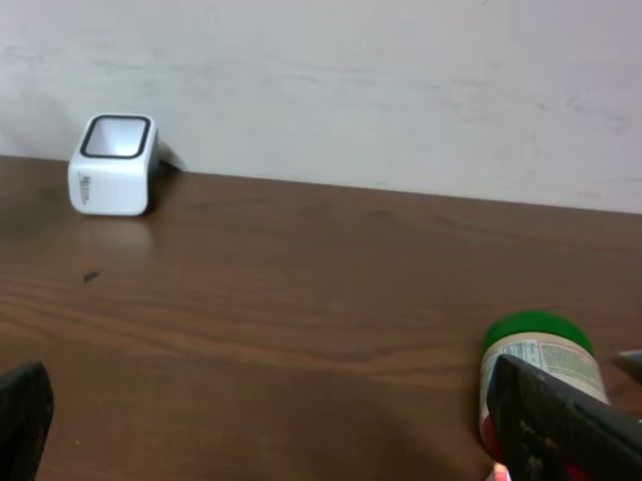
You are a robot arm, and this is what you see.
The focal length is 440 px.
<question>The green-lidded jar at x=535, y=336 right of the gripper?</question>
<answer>yes</answer>
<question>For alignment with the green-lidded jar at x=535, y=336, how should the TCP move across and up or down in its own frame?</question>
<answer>It's 170 mm right and 96 mm down in the gripper's frame.</answer>
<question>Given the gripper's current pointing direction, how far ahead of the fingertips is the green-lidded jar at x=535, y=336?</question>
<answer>Around 149 mm to go.</answer>
